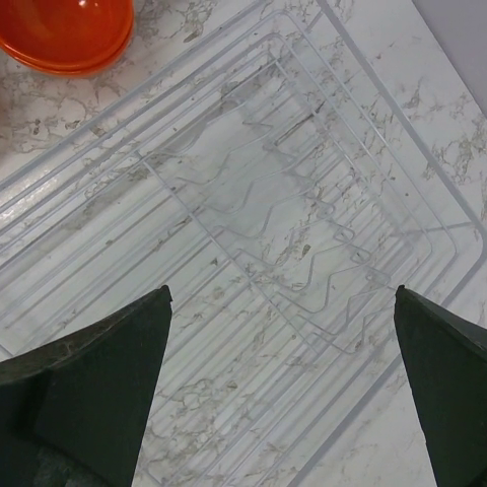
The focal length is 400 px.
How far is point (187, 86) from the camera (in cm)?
40.0
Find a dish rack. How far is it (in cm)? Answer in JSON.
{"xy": [264, 183], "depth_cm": 42.5}
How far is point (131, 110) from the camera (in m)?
0.38
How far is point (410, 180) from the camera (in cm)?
48.8
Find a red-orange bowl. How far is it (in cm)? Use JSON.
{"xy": [57, 35], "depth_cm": 33.4}
